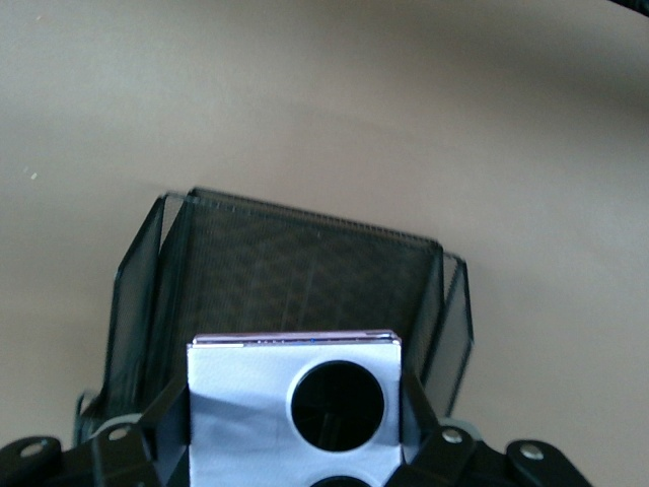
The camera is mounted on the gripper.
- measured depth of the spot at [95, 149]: 14 inches.
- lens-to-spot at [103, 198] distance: 14 inches.
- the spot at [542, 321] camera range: 16 inches.
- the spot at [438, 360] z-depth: 13 inches.
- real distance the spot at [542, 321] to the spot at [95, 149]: 18 inches.
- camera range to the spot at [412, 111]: 14 inches.
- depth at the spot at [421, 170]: 15 inches.
